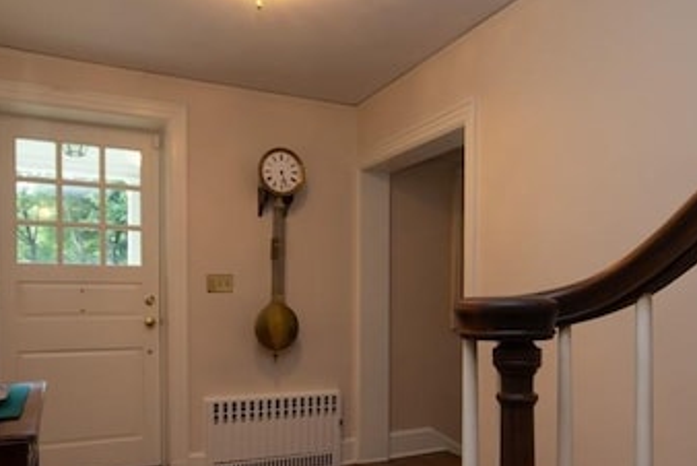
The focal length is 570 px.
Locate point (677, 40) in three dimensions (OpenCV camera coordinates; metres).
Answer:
(1.09, -0.62, 1.95)

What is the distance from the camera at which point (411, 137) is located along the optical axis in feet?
11.1

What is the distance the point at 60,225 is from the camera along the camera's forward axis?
3377 millimetres

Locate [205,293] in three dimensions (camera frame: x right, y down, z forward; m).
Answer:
(-0.89, 0.40, 3.50)

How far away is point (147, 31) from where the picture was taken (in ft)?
9.86

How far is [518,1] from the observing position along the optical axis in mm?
2659

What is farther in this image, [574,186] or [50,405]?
[50,405]

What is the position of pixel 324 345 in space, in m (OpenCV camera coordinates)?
(-0.16, 0.78, 3.76)

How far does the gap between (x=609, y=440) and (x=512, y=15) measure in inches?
74.1

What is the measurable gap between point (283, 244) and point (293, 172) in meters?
0.47

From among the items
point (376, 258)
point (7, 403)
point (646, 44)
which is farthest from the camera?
point (376, 258)

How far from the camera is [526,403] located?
0.71 meters

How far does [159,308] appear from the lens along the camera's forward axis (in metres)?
3.56

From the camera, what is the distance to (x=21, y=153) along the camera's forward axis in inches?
132

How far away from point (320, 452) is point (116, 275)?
5.61 ft

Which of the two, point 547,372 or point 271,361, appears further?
point 271,361

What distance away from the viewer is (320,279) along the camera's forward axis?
12.5ft

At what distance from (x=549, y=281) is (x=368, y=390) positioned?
5.98 feet

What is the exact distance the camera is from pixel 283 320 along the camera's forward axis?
353 centimetres

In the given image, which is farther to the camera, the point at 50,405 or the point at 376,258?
the point at 376,258

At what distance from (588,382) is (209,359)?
2246mm

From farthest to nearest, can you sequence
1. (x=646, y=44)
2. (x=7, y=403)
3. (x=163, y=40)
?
(x=163, y=40), (x=646, y=44), (x=7, y=403)

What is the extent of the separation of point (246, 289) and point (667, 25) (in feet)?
8.52
